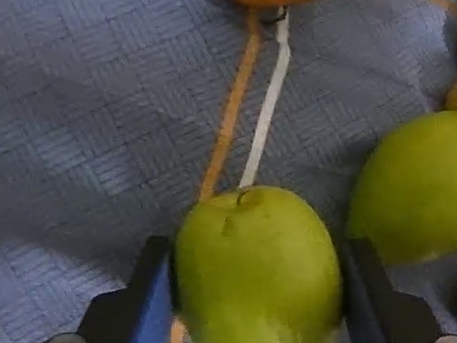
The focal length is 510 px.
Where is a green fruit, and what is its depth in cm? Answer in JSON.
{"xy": [255, 256], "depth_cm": 10.0}
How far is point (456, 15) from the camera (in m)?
0.175
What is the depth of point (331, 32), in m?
0.155
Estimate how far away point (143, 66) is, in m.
0.134
